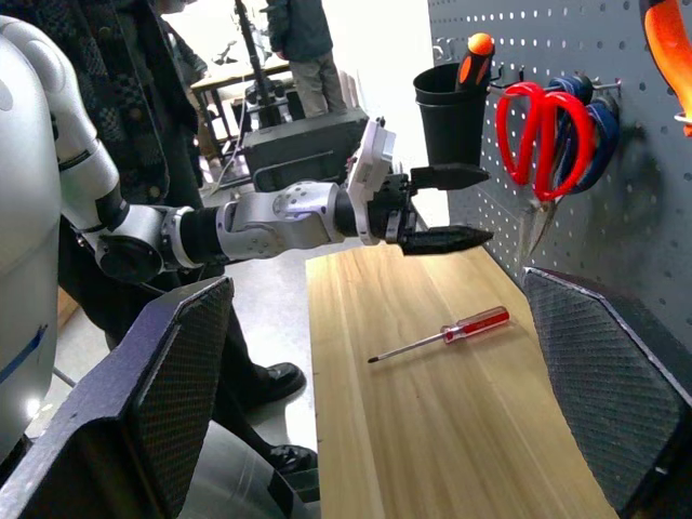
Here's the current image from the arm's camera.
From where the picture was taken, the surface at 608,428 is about 3 in away.
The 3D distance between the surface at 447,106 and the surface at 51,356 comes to 17 in.
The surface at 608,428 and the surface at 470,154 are 17 in apart.
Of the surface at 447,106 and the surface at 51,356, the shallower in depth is the surface at 51,356.
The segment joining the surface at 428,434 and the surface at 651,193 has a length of 11 in.
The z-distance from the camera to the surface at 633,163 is 12 in.
